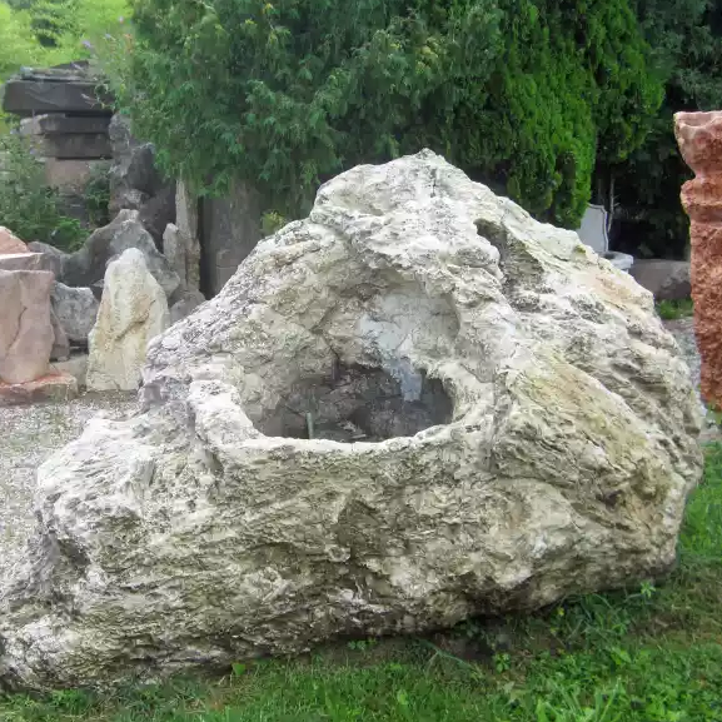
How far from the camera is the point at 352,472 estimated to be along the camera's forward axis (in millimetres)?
2417

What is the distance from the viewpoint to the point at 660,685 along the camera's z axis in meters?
2.45

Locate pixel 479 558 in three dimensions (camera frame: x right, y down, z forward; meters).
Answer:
(0.33, 0.55, 2.47)

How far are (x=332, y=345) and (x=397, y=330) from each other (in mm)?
253

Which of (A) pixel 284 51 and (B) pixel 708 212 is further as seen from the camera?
(A) pixel 284 51

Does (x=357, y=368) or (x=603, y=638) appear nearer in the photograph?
(x=603, y=638)

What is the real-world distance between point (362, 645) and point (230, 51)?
471 centimetres

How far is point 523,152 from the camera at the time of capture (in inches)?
279

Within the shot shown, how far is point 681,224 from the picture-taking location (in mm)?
9347

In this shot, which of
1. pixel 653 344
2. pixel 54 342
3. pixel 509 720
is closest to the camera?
pixel 509 720

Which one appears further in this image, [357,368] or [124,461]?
[357,368]

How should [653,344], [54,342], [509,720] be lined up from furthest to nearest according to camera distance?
[54,342] > [653,344] > [509,720]

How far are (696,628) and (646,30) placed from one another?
277 inches

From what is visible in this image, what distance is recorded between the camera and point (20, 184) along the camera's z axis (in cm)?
1017

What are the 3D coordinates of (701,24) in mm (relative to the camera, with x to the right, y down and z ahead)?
(3370, -3333, 8819)

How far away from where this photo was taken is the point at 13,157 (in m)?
10.3

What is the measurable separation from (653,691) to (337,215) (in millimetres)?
1829

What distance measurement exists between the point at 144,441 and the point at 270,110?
12.7 feet

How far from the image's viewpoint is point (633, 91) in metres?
7.91

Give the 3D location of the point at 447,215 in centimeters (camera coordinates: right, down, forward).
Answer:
(30, -50, 308)

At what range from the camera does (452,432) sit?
8.14 ft

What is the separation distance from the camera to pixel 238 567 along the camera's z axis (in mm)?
2417

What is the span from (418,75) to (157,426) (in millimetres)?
3964
